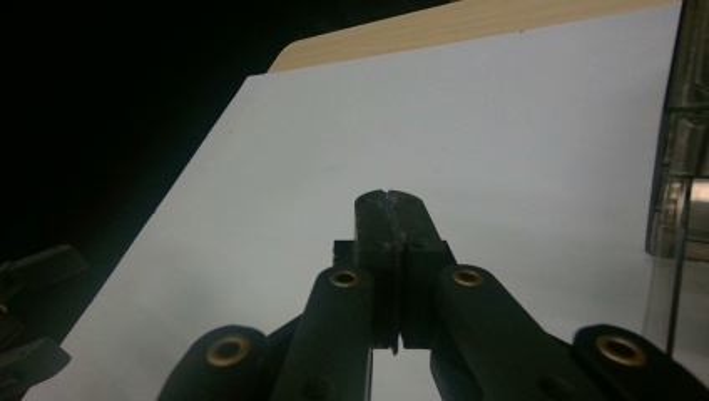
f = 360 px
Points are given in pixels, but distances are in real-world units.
The Euclidean distance from point x=559, y=52 to point x=400, y=239 measures 26cm.
The distance between the lens and point x=559, y=52 is 26cm.
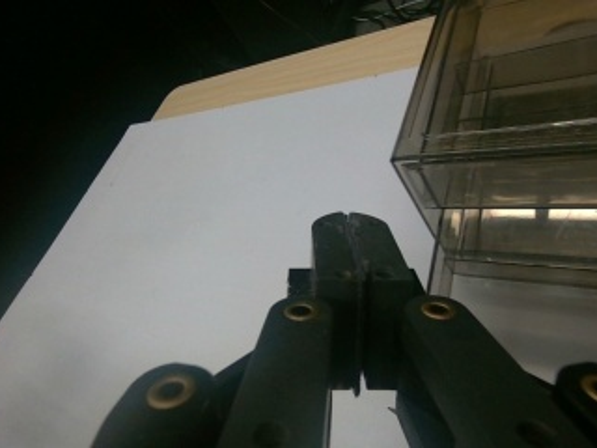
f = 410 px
The Euclidean distance from point x=383, y=415 to point x=502, y=402 measures 17cm.
The distance between the lens and point x=129, y=340 is 34cm.
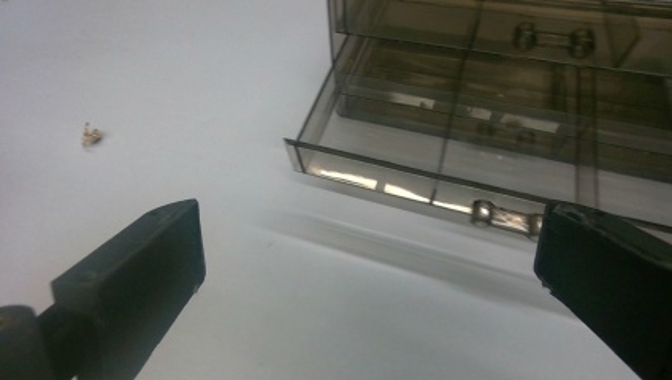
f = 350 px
The Euclidean distance from point x=647, y=54 to point x=240, y=174 measures 23cm.
The distance between the lens and point x=83, y=168 is 25cm.
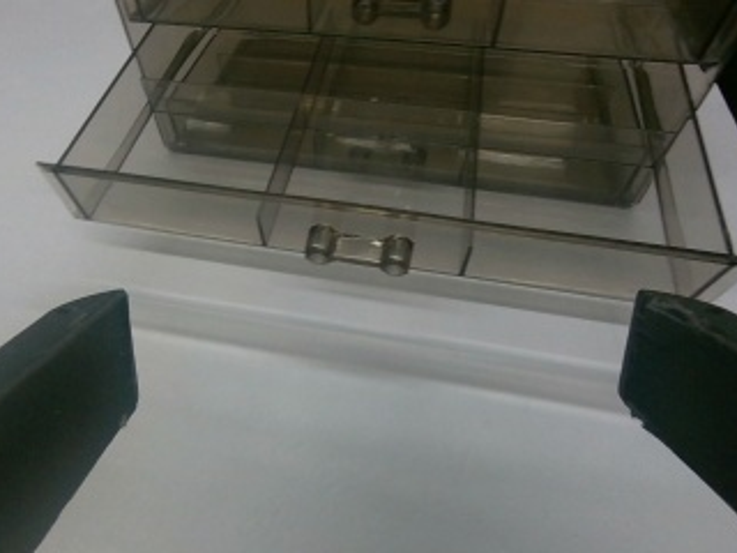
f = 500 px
The Euclidean distance from point x=362, y=503 to point x=470, y=427 measures 5cm.
The distance between the lens and point x=362, y=503 is 16cm.
